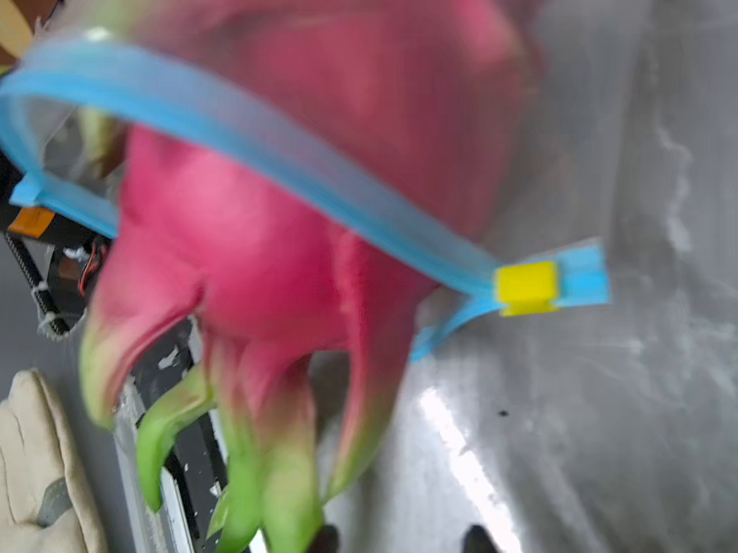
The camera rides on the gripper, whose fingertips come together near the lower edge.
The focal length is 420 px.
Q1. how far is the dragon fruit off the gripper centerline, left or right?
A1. Left 0.006 meters.

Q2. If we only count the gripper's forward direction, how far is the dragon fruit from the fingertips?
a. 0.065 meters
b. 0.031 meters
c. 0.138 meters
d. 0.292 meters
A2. b

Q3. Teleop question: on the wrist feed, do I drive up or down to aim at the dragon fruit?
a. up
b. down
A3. a

